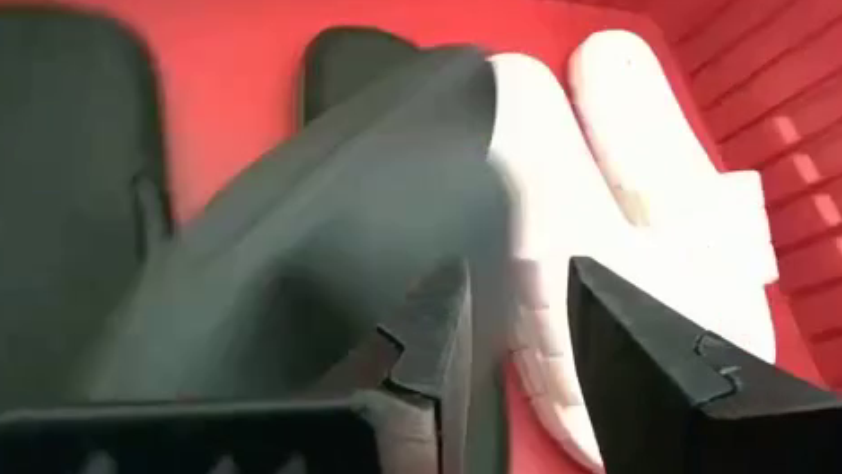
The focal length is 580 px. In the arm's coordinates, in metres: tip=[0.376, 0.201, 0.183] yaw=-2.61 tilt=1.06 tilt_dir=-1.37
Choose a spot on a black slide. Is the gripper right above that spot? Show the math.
Black slide: pixel (29, 223)
Spot straight below the gripper: (291, 431)
Gap right in the picture ≈ -0.106 m
Gap up in the picture ≈ 0.058 m
Picture right, in the arm's axes = (cos(yaw), sin(yaw)) = (cos(-2.61), sin(-2.61)) = (-0.862, -0.507)
Picture up, in the arm's axes = (-sin(yaw), cos(yaw)) = (0.507, -0.862)
Move = gap right × picture right + gap up × picture up = -0.106 × (-0.862, -0.507) + 0.058 × (0.507, -0.862) = (0.121, 0.004) m
Goal = tip + move = (0.376, 0.201) + (0.121, 0.004) = (0.497, 0.205) m
Distance to move = √(0.121² + 0.004²) = 0.121 m
Lined up (within 0.02 m)? 0.121 ≥ 0.02, so no
